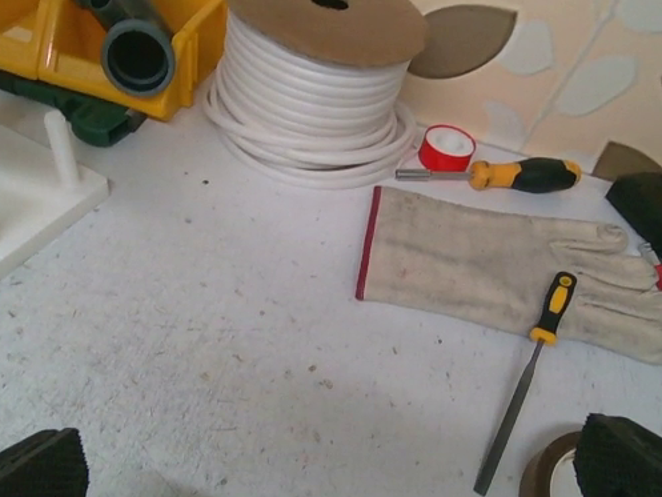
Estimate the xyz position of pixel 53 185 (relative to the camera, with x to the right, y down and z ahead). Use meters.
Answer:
(-0.208, -0.047, 0.383)

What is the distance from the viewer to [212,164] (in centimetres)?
45.0

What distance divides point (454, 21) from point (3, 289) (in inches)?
17.62

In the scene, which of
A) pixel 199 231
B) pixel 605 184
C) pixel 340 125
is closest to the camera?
pixel 199 231

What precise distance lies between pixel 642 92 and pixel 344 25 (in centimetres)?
30.6

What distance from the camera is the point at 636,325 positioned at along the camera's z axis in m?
0.378

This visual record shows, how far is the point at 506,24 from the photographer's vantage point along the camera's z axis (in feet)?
1.626

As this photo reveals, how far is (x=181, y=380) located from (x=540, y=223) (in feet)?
1.057

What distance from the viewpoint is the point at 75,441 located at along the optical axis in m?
0.092

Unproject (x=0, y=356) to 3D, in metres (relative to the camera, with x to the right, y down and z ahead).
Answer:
(-0.198, 0.065, 0.300)

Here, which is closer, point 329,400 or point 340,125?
point 329,400

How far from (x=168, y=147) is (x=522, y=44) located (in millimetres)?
346

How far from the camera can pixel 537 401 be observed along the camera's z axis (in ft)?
1.134

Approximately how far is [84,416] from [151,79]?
0.276 meters

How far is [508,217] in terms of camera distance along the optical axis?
452 mm

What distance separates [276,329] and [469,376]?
0.135 meters

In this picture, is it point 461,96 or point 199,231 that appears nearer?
point 199,231

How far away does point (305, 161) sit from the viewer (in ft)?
1.433

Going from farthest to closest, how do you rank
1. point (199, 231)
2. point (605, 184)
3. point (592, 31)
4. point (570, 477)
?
point (605, 184)
point (592, 31)
point (199, 231)
point (570, 477)

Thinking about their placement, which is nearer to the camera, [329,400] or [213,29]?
[329,400]

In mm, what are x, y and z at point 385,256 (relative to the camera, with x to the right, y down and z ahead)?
(41, 6, 390)

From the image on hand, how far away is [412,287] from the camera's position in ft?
1.232

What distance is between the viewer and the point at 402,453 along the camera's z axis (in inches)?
11.97
